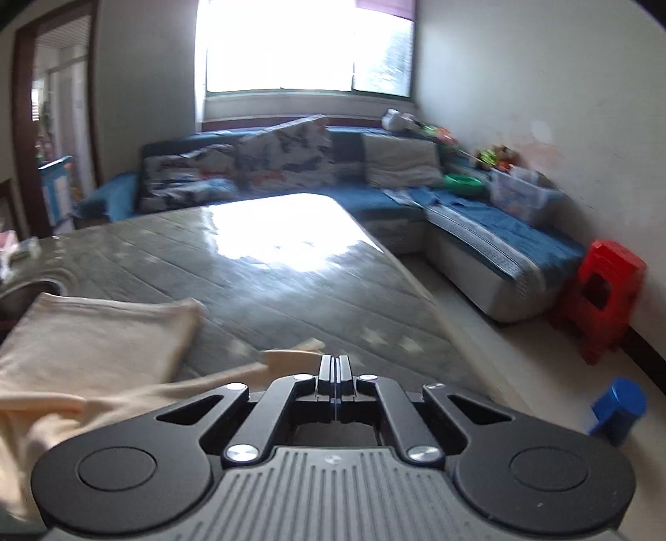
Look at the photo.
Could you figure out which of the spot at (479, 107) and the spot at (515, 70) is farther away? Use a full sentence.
Between the spot at (479, 107) and the spot at (515, 70), the one lying at greater depth is the spot at (479, 107).
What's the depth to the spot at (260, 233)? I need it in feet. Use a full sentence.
Measured from the camera, the spot at (260, 233) is 1.6 ft away.
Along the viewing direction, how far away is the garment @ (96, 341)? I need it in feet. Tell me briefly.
The camera is separated from the garment @ (96, 341) by 0.8 ft.
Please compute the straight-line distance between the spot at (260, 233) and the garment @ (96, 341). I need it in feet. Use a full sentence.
The distance from the spot at (260, 233) to the garment @ (96, 341) is 1.0 ft.
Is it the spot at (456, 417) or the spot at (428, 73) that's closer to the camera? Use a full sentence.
For the spot at (456, 417) versus the spot at (428, 73), closer to the camera is the spot at (456, 417).
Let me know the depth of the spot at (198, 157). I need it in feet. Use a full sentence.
The image puts the spot at (198, 157) at a depth of 5.4 ft.
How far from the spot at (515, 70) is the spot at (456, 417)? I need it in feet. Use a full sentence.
The straight-line distance between the spot at (456, 417) and the spot at (515, 70) is 8.0 ft.
